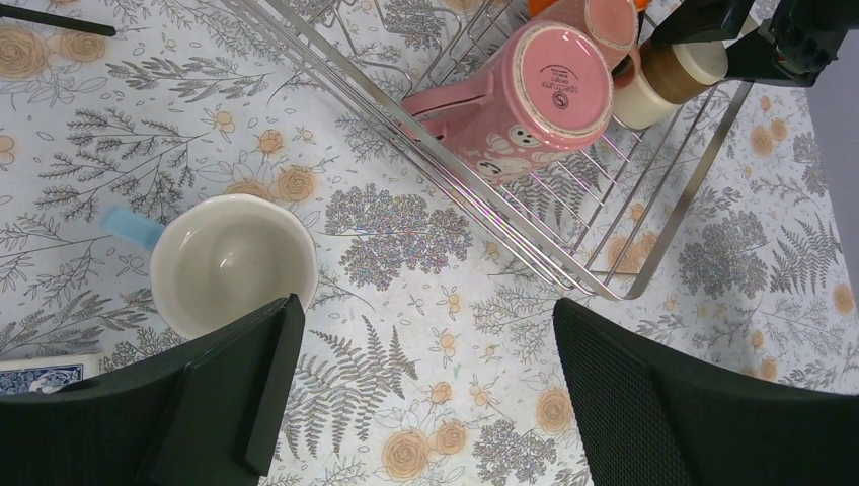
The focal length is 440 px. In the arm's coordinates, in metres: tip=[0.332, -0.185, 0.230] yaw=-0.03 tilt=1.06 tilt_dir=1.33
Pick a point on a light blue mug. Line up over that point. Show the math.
Light blue mug: at (233, 263)
Going straight down, the gripper lands at: (334, 307)
Offset right in the image ≈ -0.075 m
Offset up in the image ≈ 0.029 m
Image right, in the arm's axes = (cos(yaw), sin(yaw)) = (cos(-0.03), sin(-0.03)) = (1.000, -0.030)
Image up, in the arm's axes = (-sin(yaw), cos(yaw)) = (0.030, 1.000)
Move = offset right × image right + offset up × image up = -0.075 × (1.000, -0.030) + 0.029 × (0.030, 1.000) = (-0.074, 0.031) m
New position = tip + move = (0.332, -0.185) + (-0.074, 0.031) = (0.258, -0.154) m
Length of the move = √((-0.074)² + 0.031²) = 0.080 m
Lined up already (within 0.02 m)? 0.080 ≥ 0.02, so no
